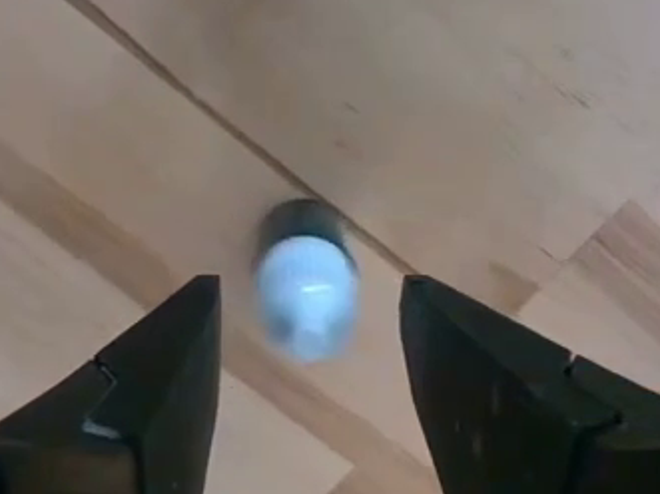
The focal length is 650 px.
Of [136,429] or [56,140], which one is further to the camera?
[56,140]

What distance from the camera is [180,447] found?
0.242 ft

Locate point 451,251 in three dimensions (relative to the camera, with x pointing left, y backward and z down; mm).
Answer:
(-26, -144, 1)

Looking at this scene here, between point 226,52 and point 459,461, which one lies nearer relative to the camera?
point 459,461

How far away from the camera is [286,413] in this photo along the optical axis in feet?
0.51

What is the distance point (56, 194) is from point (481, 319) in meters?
0.09

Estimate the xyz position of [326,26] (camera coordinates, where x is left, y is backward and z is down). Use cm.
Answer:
(0.1, -12.7, -4.4)

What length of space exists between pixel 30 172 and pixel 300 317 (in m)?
0.07

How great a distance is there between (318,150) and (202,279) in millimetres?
44

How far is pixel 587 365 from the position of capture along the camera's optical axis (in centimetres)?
8.0

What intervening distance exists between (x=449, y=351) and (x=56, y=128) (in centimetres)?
9.2

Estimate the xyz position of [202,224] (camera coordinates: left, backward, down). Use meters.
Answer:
(0.028, -0.139, -0.005)

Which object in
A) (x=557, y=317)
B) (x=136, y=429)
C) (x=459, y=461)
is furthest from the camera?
(x=557, y=317)

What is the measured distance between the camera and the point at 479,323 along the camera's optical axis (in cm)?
9.1

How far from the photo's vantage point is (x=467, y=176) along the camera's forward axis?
139 millimetres

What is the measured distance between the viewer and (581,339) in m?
0.15

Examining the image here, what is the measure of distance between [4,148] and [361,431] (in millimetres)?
103

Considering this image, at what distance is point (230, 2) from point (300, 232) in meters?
0.05

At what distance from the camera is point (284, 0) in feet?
0.41

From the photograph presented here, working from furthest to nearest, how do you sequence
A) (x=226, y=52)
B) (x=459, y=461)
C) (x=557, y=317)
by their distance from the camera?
(x=557, y=317) > (x=226, y=52) > (x=459, y=461)

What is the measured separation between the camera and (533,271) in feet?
0.48

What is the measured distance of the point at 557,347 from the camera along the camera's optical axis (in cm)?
8.5
